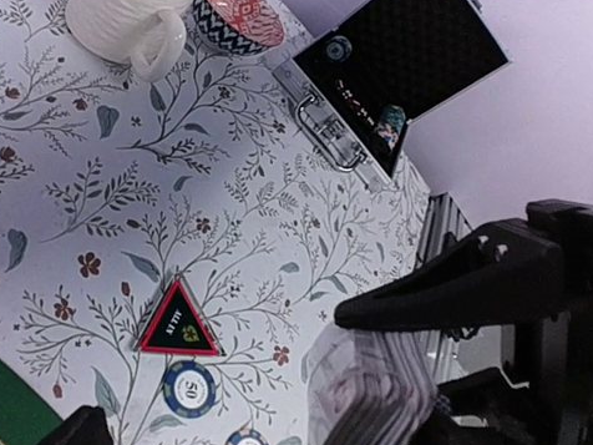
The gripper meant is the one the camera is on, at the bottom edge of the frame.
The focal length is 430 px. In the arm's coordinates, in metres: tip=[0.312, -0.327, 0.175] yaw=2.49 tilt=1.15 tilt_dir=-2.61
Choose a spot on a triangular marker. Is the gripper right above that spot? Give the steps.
Triangular marker: at (178, 330)
Where the gripper would land: (258, 431)
Error right in the image ≈ 0.065 m (measured in the arm's xy plane; from this camera angle, the point appears left of the landing spot)
Error up in the image ≈ 0.078 m
Image right, in the arm's axes = (cos(yaw), sin(yaw)) = (cos(2.49), sin(2.49)) = (-0.795, 0.606)
Image up, in the arm's axes = (-sin(yaw), cos(yaw)) = (-0.606, -0.795)
Move = error right · image right + error up · image up = 0.065 · (-0.795, 0.606) + 0.078 · (-0.606, -0.795) = (-0.099, -0.023) m
New position = tip + move = (0.312, -0.327) + (-0.099, -0.023) = (0.213, -0.350) m
Length of the move = √((-0.099)² + (-0.023)²) = 0.102 m
Lined up (within 0.02 m)? 0.102 ≥ 0.02, so no
